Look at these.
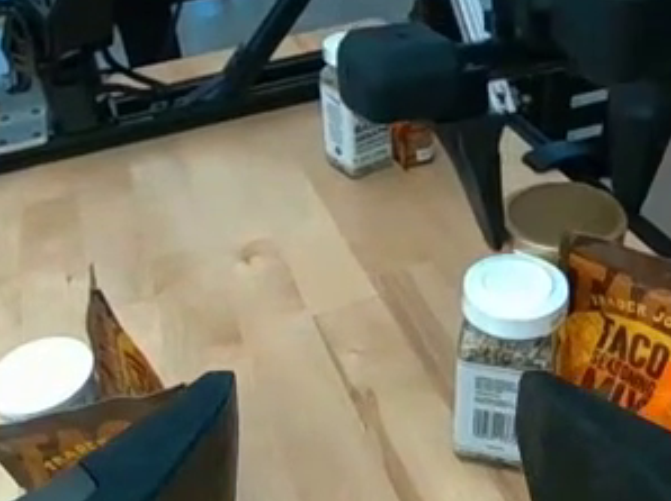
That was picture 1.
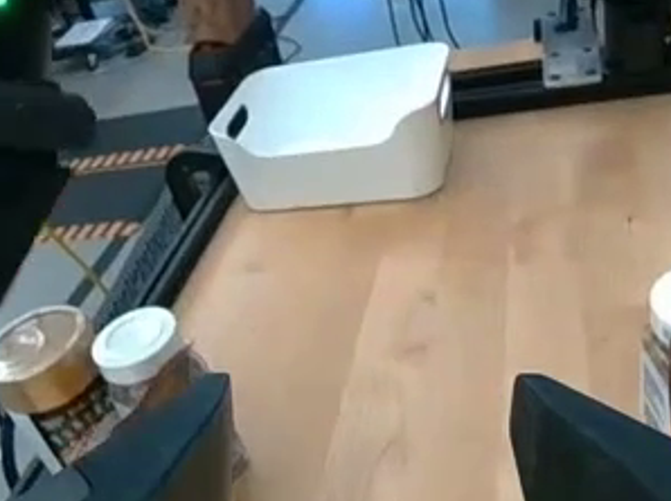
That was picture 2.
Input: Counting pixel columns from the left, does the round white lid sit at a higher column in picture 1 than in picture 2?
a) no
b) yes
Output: b
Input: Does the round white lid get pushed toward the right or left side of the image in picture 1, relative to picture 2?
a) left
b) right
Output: b
